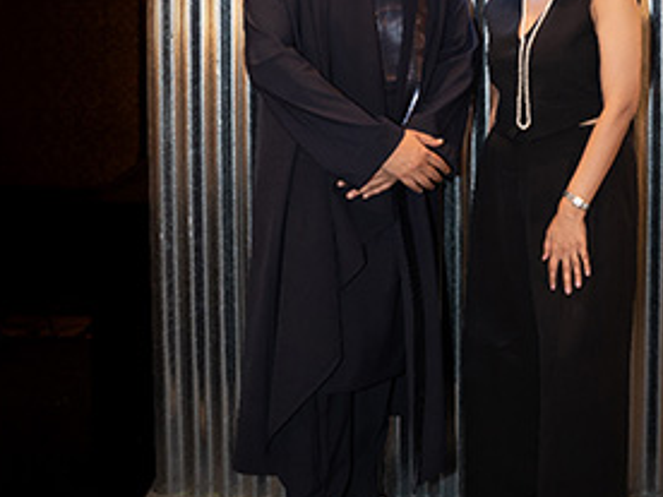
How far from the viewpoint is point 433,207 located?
104 inches

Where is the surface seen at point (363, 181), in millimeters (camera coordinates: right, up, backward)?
(73, 153, -2410)

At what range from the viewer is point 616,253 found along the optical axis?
2.36m

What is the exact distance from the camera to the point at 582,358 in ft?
7.75

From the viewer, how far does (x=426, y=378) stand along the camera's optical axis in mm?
2611

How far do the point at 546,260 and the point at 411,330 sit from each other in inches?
15.2

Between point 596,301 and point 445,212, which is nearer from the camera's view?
point 596,301

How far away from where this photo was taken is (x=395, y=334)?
258 cm

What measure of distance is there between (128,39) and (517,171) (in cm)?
318

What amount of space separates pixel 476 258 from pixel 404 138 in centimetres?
40

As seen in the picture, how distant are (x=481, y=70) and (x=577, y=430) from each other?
3.29 feet

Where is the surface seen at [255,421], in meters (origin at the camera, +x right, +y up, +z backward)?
(-0.17, -0.40, -2.58)

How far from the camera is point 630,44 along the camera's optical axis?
89.1 inches

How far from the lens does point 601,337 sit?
7.76 ft

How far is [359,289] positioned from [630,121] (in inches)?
29.5

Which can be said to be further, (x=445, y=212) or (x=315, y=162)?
(x=445, y=212)

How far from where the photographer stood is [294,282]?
8.22 ft

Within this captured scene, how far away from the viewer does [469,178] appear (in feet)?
9.62

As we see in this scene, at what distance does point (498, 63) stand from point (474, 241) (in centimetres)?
45

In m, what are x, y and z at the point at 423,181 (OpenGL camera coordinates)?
(0.21, 0.15, -2.43)
